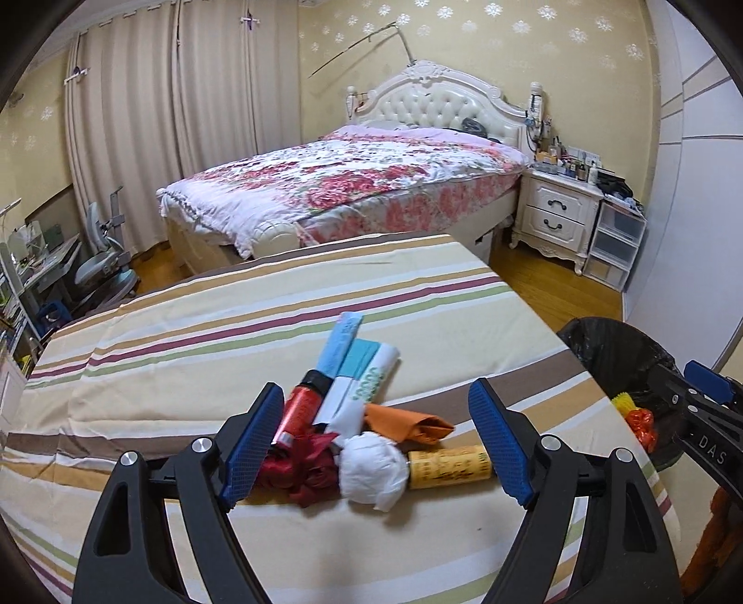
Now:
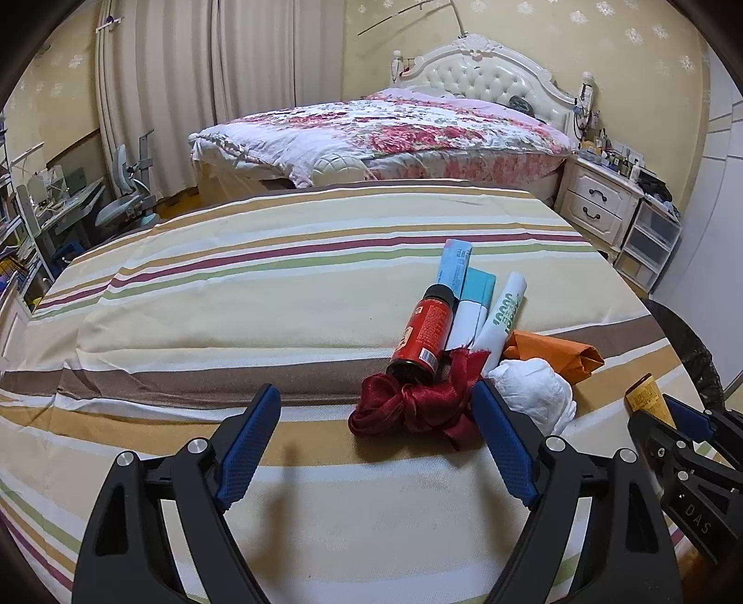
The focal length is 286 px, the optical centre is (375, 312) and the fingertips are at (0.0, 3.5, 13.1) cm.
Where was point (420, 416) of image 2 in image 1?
[270, 482]
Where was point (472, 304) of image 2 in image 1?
[344, 379]
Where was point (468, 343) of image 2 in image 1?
[329, 419]
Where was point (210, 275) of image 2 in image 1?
[159, 359]
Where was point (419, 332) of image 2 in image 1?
[283, 416]
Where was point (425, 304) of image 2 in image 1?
[296, 392]
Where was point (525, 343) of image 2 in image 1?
[373, 414]
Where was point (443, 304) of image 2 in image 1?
[310, 390]
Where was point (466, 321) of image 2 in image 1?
[333, 398]
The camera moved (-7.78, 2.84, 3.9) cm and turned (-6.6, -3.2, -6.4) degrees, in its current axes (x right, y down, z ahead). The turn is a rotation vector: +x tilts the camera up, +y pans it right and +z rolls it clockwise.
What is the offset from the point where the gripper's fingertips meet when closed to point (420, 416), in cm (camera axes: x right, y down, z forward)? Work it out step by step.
Same point in image 1: (270, 482)
Lens distortion: too large to triangulate
Estimated depth ≈ 11.3 cm
Right of the camera ≈ 1.9 cm
Down from the camera ≈ 4.4 cm
Offset = (right, down, depth) - fingertips = (1.9, 4.4, 11.3) - (0.0, 3.5, 13.1) = (1.9, 0.9, -1.8) cm
Between the fingers? yes
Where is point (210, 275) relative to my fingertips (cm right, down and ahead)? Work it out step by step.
Same point in image 1: (159, 359)
Lens distortion: too large to triangulate
Estimated depth ≈ 21.1 cm
Right of the camera ≈ -14.0 cm
Down from the camera ≈ -3.1 cm
Offset = (right, down, depth) - fingertips = (-14.0, -3.1, 21.1) - (0.0, 3.5, 13.1) = (-14.0, -6.6, 8.0) cm
Between the fingers? no
